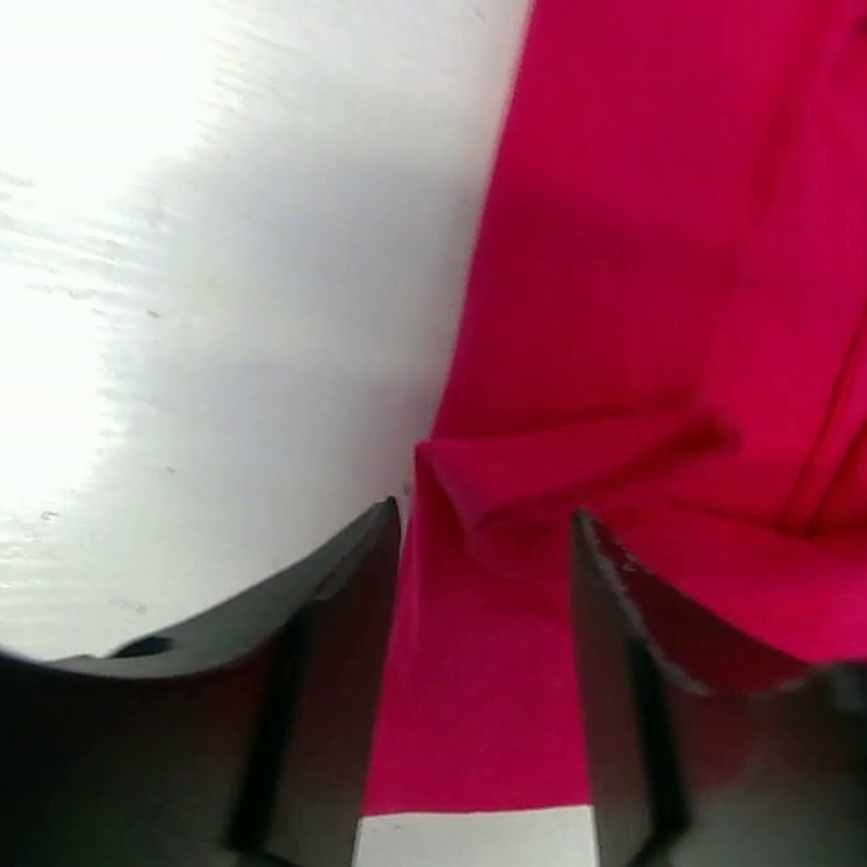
How far are the gripper fingertips from the red cloth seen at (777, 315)?
[1] 5.0 inches
[2] 13.8 inches
[3] 8.3 inches
Answer:
[1]
